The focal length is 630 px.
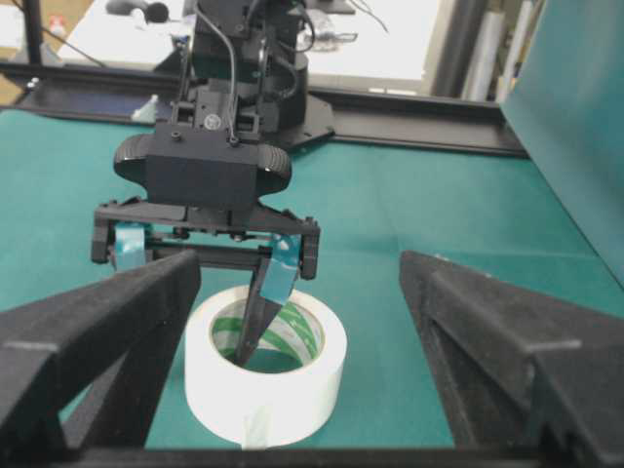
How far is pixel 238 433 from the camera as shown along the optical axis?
390 millimetres

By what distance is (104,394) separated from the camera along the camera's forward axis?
114mm

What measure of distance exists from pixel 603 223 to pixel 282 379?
1.476 ft

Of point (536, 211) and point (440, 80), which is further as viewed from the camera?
point (440, 80)

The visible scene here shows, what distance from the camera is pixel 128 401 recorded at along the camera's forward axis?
4.86 inches

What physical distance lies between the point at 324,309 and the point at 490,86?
98.65 inches

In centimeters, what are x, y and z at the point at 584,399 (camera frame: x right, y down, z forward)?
(3.1, 1.8, 7.2)

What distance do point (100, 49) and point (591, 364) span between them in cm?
136.2

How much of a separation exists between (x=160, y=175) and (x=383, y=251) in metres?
0.343

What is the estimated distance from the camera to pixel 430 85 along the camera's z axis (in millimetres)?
2724

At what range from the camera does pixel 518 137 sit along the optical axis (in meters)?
0.911

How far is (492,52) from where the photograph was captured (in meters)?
2.629

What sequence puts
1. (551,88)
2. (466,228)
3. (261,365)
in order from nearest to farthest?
(261,365) < (466,228) < (551,88)

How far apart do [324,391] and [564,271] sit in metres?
0.339

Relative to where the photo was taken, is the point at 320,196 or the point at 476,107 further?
the point at 476,107

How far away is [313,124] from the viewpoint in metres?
0.844

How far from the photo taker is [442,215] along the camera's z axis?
69.3cm

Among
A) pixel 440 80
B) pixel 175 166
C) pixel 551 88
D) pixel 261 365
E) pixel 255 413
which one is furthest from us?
pixel 440 80

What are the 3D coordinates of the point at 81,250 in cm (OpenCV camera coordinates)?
(-20.3, 0.6, 56.6)

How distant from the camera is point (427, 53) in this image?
2.730 metres

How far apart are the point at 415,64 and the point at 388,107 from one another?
456 mm

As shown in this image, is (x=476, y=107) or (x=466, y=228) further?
(x=476, y=107)

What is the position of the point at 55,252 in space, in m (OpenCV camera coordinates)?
(-0.224, 0.007, 0.559)
